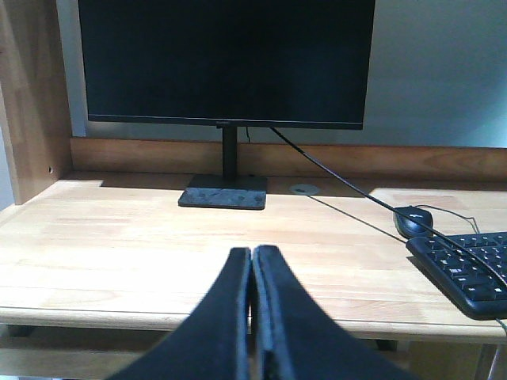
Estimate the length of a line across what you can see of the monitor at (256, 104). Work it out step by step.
Real size ≈ 53.1 cm
Opposite edges: (87, 104), (364, 104)
Size in pixels = 364 - 87 = 277 px
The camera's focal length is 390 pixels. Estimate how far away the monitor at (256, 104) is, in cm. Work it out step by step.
Depth = focal length · real size / size in pixels = 390 · 53.1 / 277 = 74.8 cm
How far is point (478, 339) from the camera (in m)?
0.460
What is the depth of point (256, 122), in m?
0.763
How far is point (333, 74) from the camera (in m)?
0.728
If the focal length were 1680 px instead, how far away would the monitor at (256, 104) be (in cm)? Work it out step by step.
Depth = focal length · real size / size in pixels = 1680 · 53.1 / 277 = 322.1 cm
